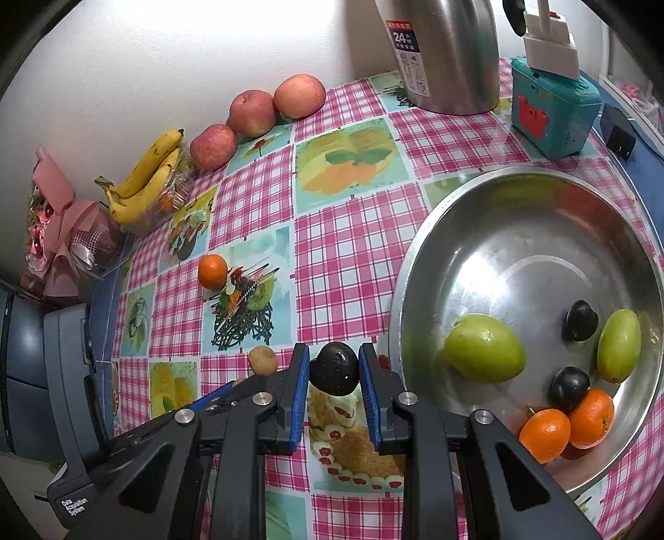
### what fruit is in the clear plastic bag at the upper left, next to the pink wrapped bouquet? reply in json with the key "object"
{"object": "bananas"}

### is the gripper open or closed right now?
the gripper is partly open, with its jaws apart around a dark fruit.

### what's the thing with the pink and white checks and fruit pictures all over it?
a tablecloth

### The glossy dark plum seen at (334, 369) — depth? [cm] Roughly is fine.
About 12 cm.

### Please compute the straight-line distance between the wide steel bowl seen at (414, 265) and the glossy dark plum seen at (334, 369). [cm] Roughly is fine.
About 8 cm.

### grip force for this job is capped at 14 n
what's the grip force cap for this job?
the grip force is capped at 14 n.

